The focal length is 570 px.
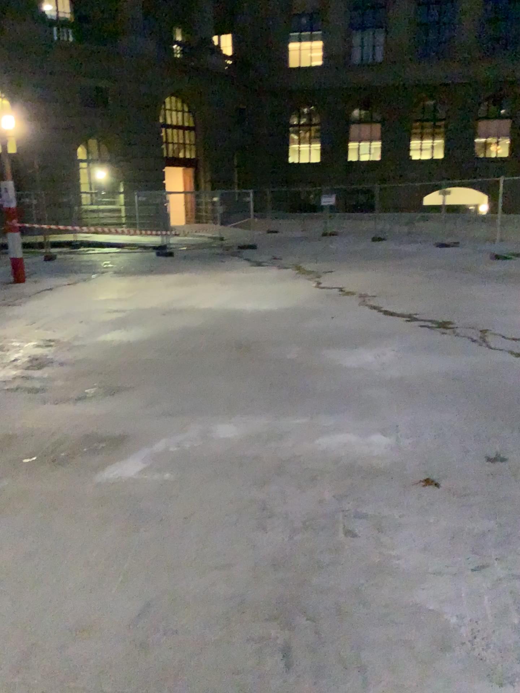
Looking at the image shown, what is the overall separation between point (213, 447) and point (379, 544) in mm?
1368

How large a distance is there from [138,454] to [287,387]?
62.6 inches

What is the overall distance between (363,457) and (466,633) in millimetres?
1465

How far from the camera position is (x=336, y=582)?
2.25 m

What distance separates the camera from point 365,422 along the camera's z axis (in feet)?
13.0

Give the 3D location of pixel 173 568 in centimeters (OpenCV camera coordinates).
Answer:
(-35, 94, 235)

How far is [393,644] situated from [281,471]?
1.37m

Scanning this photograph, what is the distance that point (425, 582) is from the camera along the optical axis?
88.4 inches

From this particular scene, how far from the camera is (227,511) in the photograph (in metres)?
2.80

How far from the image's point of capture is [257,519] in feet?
8.94

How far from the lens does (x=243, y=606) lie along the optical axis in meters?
2.11

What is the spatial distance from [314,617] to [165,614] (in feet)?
1.77

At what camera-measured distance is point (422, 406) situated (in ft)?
14.0

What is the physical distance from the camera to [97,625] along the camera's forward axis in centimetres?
203

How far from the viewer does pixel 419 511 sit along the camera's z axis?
9.10ft

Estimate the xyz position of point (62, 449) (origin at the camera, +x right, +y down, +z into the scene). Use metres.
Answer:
(-1.22, 0.69, 3.55)

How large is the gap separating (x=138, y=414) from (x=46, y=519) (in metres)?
1.44

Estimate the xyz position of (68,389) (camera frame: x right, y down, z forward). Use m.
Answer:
(-1.55, 0.41, 4.66)
